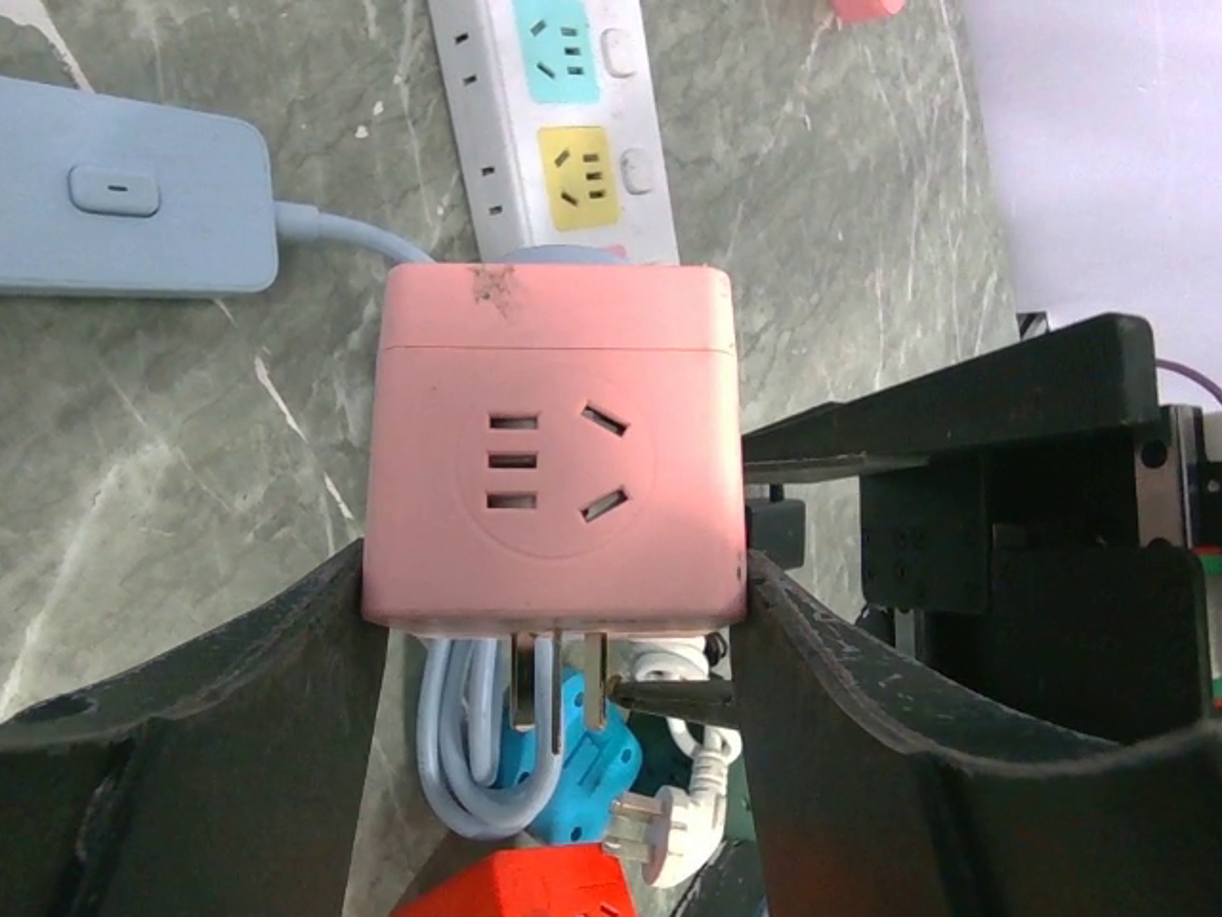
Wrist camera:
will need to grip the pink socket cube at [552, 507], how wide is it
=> around 2.1 in
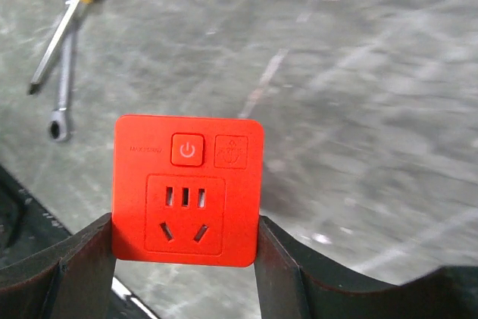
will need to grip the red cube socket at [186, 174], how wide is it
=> around 2.3 in
